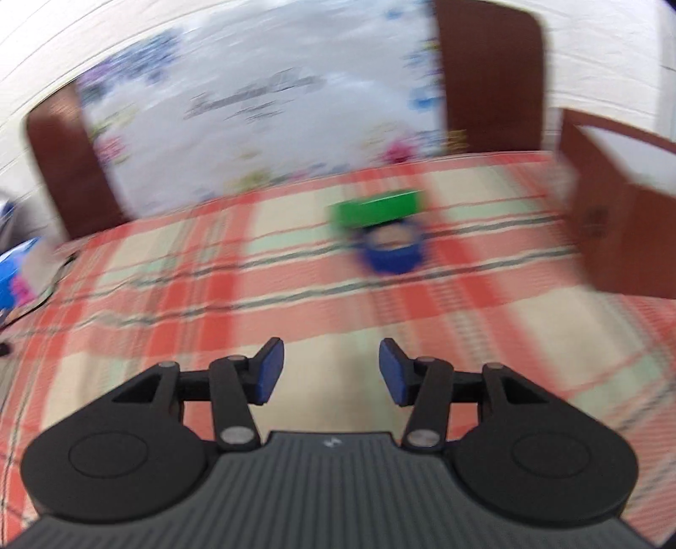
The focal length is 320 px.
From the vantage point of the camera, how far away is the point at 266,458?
2.10 inches

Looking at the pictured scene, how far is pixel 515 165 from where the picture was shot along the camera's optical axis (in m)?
0.34

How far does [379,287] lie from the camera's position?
0.23 metres

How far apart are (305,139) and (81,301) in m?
0.33

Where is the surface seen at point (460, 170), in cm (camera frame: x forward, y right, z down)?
(34.6, 15.9, -12.3)

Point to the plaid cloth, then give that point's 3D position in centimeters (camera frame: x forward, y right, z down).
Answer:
(177,295), at (25.3, -13.2, 2.1)

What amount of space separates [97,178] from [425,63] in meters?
0.48

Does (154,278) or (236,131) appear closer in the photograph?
(154,278)

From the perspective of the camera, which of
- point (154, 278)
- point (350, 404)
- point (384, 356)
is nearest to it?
point (384, 356)

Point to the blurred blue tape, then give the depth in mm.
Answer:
[389,253], 232 mm

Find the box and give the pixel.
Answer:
(625, 220)

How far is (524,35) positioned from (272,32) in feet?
1.15

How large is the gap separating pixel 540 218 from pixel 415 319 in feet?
0.62

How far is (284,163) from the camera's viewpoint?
1.286 feet

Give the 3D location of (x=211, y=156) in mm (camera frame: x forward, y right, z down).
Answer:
(371, -153, -150)

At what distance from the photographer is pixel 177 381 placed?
0.275ft

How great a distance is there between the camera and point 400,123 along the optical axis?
371 mm

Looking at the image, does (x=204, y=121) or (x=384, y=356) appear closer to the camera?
(x=384, y=356)

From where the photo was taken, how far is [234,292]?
246 mm

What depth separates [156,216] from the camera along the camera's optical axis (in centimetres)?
39.1

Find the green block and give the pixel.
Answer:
[375, 208]
